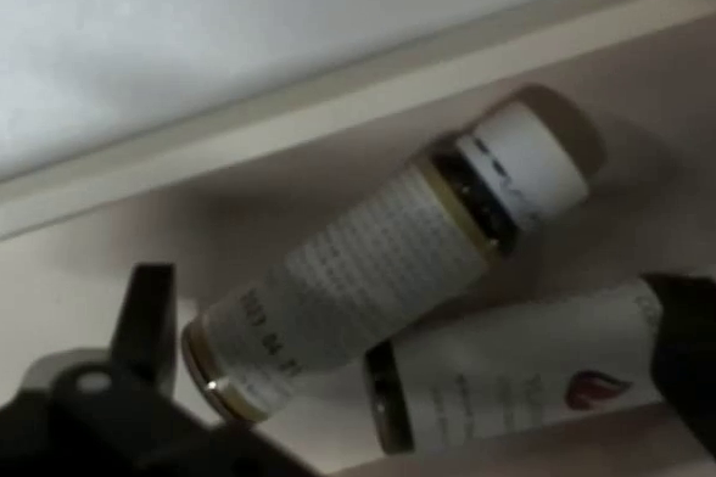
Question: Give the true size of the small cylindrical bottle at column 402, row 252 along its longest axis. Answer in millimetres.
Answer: Looks like 91 millimetres.

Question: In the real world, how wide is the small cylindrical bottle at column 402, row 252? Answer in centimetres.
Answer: roughly 2.4 centimetres

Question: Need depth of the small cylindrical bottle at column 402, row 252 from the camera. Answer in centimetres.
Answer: 16.2 centimetres or so.

